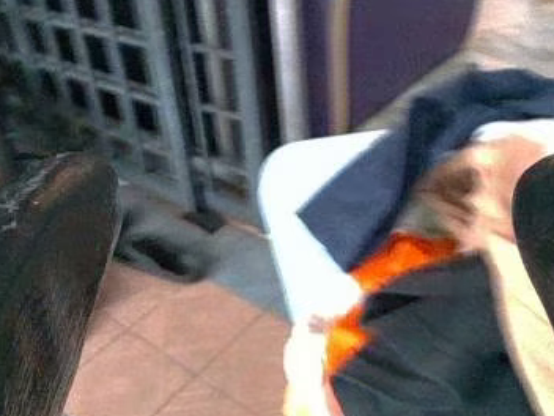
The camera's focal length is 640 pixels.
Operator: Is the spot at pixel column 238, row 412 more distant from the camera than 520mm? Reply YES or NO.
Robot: YES
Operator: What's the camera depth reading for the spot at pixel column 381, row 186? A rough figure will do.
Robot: About 365mm
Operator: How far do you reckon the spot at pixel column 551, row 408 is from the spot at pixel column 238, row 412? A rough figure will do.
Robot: About 848mm
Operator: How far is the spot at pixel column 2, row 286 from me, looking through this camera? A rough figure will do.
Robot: About 66mm
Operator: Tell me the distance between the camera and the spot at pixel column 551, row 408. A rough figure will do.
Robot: About 234mm
